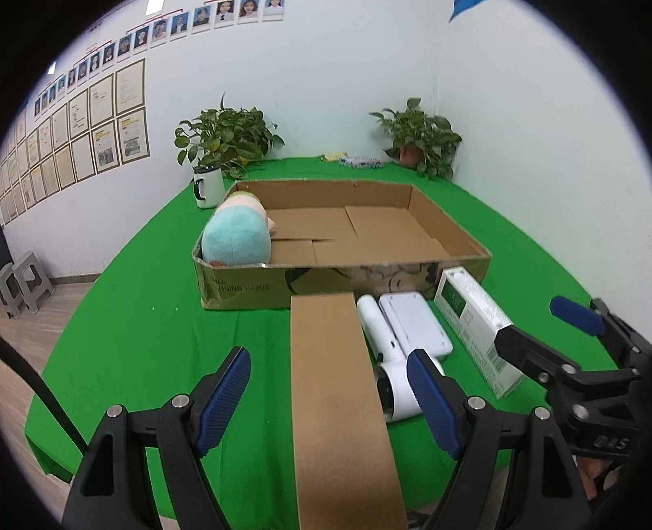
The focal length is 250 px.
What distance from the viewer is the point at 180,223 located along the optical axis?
0.55 m

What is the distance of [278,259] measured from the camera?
420mm

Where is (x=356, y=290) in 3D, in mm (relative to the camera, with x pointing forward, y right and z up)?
(330, 38, -13)

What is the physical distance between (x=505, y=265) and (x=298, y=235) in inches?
18.68

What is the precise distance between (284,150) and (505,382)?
1333 mm

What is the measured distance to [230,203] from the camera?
351 mm

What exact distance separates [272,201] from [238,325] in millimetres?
372

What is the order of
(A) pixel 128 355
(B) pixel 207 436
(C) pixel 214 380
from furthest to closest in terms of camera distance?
(A) pixel 128 355 > (C) pixel 214 380 > (B) pixel 207 436

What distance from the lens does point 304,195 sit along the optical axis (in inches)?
22.93

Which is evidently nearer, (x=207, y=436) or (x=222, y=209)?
(x=207, y=436)

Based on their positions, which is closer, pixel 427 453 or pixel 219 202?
pixel 427 453

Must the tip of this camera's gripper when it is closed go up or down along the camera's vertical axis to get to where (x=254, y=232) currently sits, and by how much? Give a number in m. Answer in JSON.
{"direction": "up", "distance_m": 0.095}

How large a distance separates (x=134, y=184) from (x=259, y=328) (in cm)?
152.9

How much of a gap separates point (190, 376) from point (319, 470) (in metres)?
0.20

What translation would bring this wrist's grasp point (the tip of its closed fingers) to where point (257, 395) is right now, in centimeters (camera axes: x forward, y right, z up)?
(9.9, -7.2, -8.3)

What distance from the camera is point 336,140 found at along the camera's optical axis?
1.18m

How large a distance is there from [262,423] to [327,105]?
1342 millimetres

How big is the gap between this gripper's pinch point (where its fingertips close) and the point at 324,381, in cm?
4.8

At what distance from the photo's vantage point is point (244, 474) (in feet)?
0.53

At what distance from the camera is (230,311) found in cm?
32.3

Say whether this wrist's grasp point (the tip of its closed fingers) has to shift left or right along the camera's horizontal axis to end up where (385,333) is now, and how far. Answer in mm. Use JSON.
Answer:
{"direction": "right", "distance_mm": 63}

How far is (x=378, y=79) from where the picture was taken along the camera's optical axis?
975 mm

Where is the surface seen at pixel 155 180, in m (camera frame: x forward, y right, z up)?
(1.142, -1.025, 0.596)

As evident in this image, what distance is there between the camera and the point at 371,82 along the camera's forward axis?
0.99 metres

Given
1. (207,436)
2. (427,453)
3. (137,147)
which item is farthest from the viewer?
(137,147)

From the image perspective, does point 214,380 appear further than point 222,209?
No

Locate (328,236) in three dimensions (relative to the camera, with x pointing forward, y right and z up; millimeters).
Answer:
(493, 1, 88)
